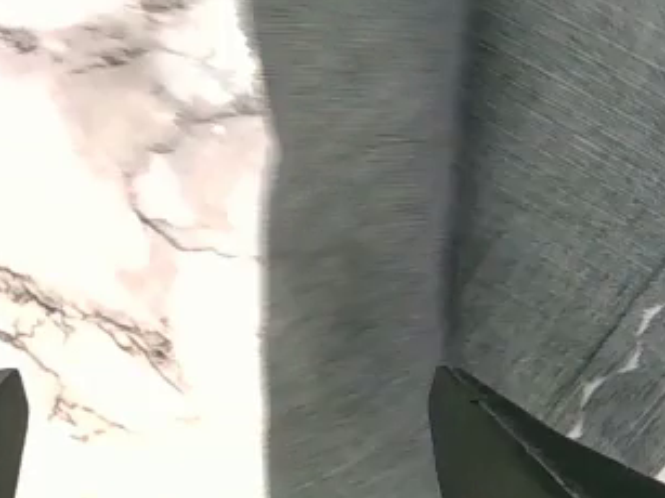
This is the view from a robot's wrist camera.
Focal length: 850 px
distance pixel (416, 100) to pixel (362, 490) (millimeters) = 91
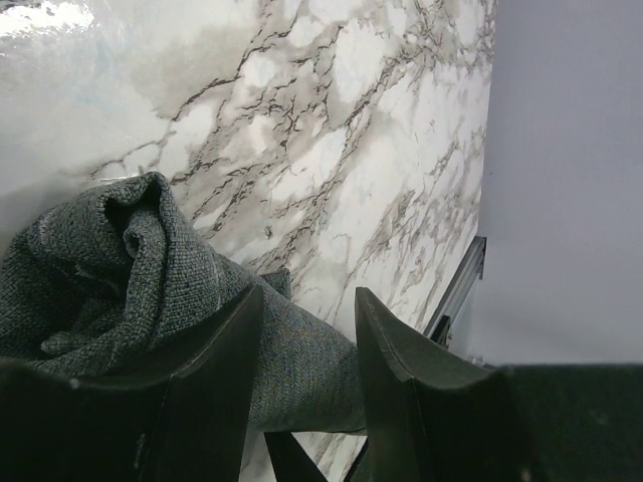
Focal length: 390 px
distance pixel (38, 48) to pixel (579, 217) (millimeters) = 688
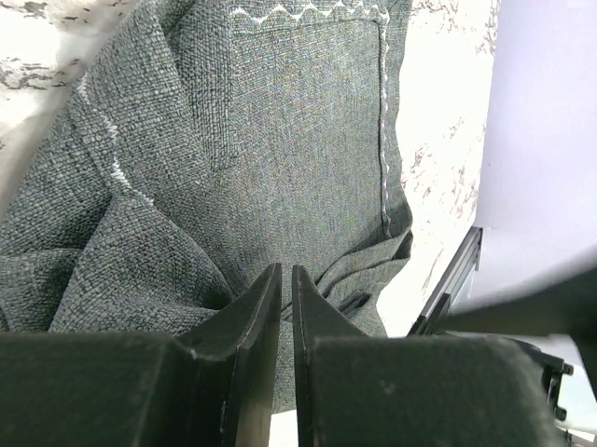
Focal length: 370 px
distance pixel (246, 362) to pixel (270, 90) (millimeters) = 115
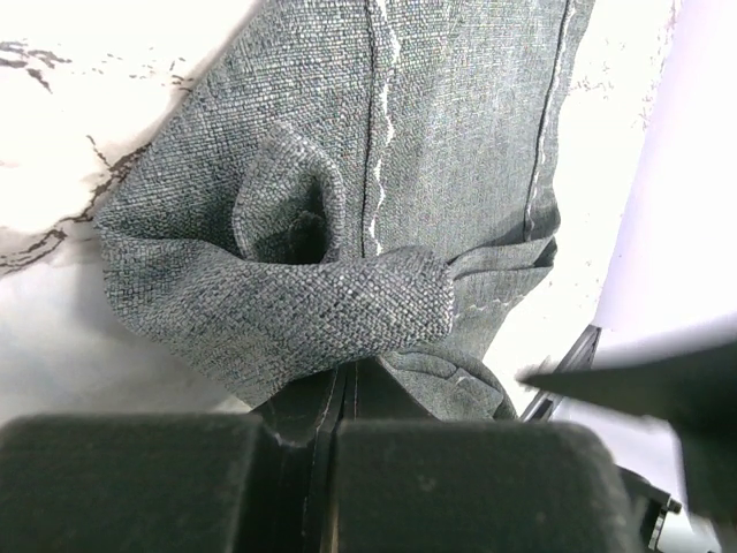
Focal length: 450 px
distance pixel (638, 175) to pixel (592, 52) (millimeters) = 361
